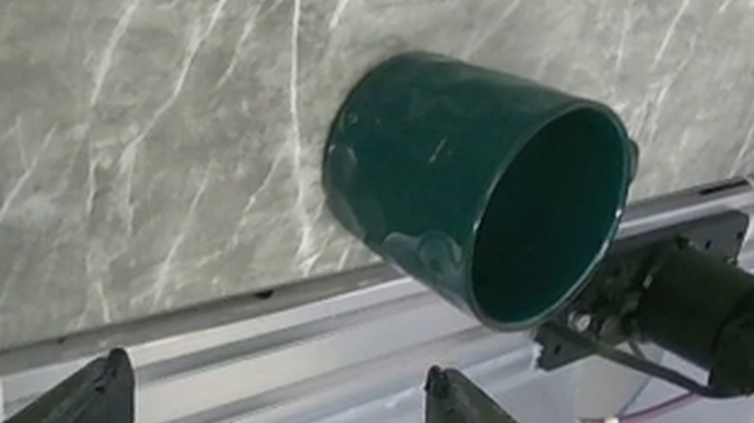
- The dark teal mug located at (x=477, y=180) — how wide is it in reality?
- 8.1cm, roughly.
- How long is the dark teal mug located at (x=477, y=180) physically?
- That's around 11.7cm.
- Find the depth of the dark teal mug located at (x=477, y=180).
- The dark teal mug located at (x=477, y=180) sits about 31.5cm away.
